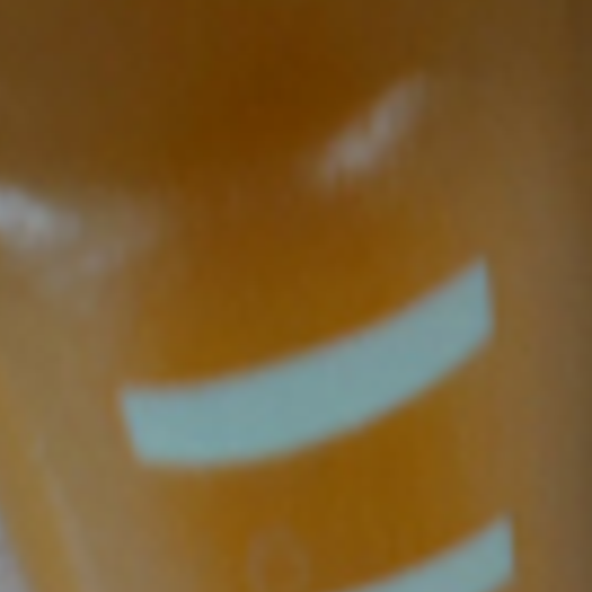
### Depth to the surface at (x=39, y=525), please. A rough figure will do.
8 centimeters

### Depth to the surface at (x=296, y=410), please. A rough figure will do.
7 centimeters

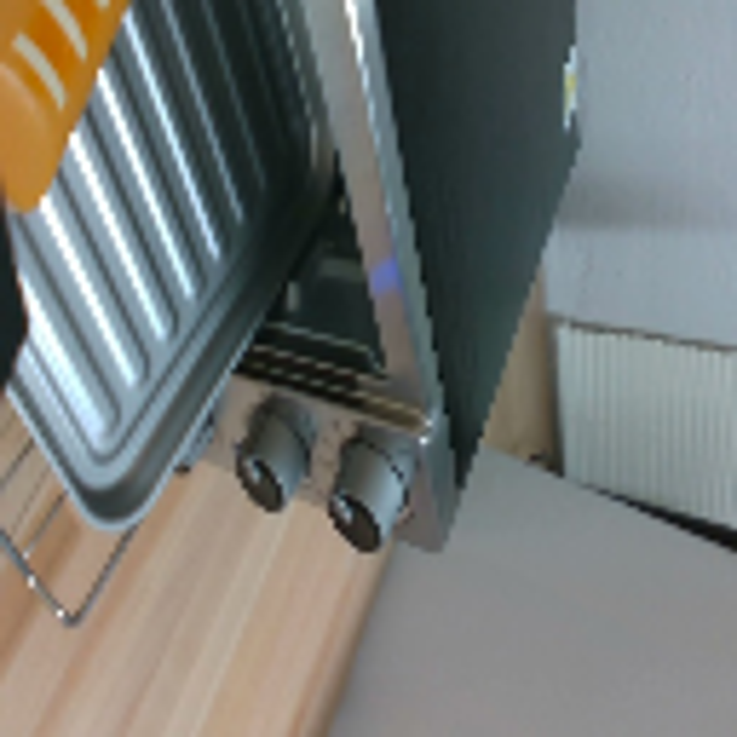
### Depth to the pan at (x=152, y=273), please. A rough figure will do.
32 centimeters

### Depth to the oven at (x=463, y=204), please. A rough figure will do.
33 centimeters

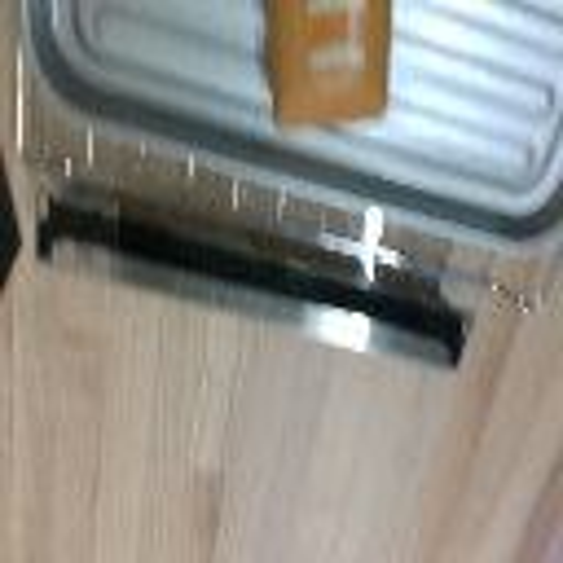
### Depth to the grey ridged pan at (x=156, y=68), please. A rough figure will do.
25 centimeters

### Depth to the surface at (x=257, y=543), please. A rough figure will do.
46 centimeters

